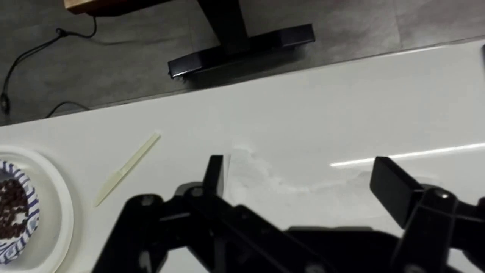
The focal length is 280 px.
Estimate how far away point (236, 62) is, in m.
1.169
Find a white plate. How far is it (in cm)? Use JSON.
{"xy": [62, 205], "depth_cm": 41.5}
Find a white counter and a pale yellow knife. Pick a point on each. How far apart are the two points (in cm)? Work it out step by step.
White counter: at (284, 114), depth ≈ 40.0 cm
Pale yellow knife: at (127, 170), depth ≈ 42.3 cm
Offset across the image ≈ 25.0 cm
Depth offset = 42.3 - 40.0 = 2.3 cm
Total distance = sqrt(offset across the image^2 + depth offset^2) = sqrt(25.0^2 + 2.3^2) = 25.1 cm
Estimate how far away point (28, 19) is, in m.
1.400
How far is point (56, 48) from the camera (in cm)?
137.6
